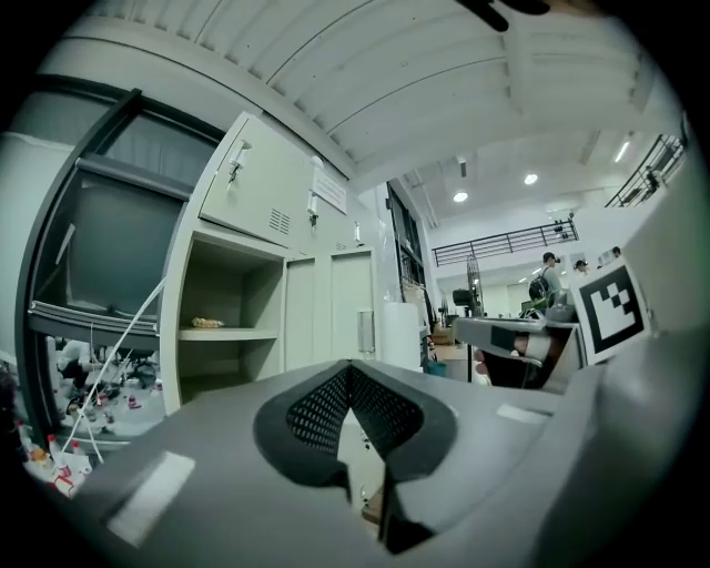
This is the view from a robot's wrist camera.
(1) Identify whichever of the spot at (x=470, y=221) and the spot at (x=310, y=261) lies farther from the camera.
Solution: the spot at (x=470, y=221)
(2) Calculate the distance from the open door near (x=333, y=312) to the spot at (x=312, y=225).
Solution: 32.8 cm
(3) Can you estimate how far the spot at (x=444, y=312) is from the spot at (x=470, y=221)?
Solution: 356.2 cm
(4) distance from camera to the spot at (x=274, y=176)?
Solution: 43.7 cm
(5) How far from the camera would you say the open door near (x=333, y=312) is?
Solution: 39.6 cm
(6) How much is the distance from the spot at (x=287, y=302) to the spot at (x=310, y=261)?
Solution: 12.8 cm
